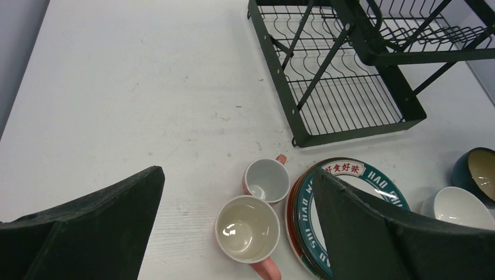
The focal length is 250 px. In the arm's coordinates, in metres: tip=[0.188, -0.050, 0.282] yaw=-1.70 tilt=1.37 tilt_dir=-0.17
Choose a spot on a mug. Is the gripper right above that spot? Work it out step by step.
Mug: at (265, 178)
Where the gripper would land: (212, 223)
Error right in the image ≈ 0.080 m
Error up in the image ≈ 0.081 m
Image right, in the arm's axes = (cos(yaw), sin(yaw)) = (cos(-1.70), sin(-1.70)) = (-0.129, -0.992)
Image up, in the arm's axes = (-sin(yaw), cos(yaw)) = (0.992, -0.129)
Move = error right × image right + error up × image up = 0.080 × (-0.129, -0.992) + 0.081 × (0.992, -0.129) = (0.070, -0.090) m
New position = tip + move = (0.188, -0.050) + (0.070, -0.090) = (0.258, -0.140) m
Distance to move = √(0.070² + (-0.090)²) = 0.114 m
Lined up (within 0.02 m)? 0.114 ≥ 0.02, so no
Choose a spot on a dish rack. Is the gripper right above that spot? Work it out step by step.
Dish rack: at (335, 46)
Where the gripper would land: (212, 223)
Error right in the image ≈ 0.147 m
Error up in the image ≈ 0.228 m
Image right, in the arm's axes = (cos(yaw), sin(yaw)) = (cos(-1.70), sin(-1.70)) = (-0.129, -0.992)
Image up, in the arm's axes = (-sin(yaw), cos(yaw)) = (0.992, -0.129)
Move = error right × image right + error up × image up = 0.147 × (-0.129, -0.992) + 0.228 × (0.992, -0.129) = (0.207, -0.175) m
New position = tip + move = (0.188, -0.050) + (0.207, -0.175) = (0.395, -0.225) m
Distance to move = √(0.207² + (-0.175)²) = 0.271 m
Lined up (within 0.02 m)? 0.271 ≥ 0.02, so no
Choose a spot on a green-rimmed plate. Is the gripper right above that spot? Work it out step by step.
Green-rimmed plate: at (356, 172)
Where the gripper would land: (212, 223)
Error right in the image ≈ 0.249 m
Error up in the image ≈ 0.106 m
Image right, in the arm's axes = (cos(yaw), sin(yaw)) = (cos(-1.70), sin(-1.70)) = (-0.129, -0.992)
Image up, in the arm's axes = (-sin(yaw), cos(yaw)) = (0.992, -0.129)
Move = error right × image right + error up × image up = 0.249 × (-0.129, -0.992) + 0.106 × (0.992, -0.129) = (0.073, -0.261) m
New position = tip + move = (0.188, -0.050) + (0.073, -0.261) = (0.261, -0.311) m
Distance to move = √(0.073² + (-0.261)²) = 0.271 m
Lined up (within 0.02 m)? 0.271 ≥ 0.02, so no
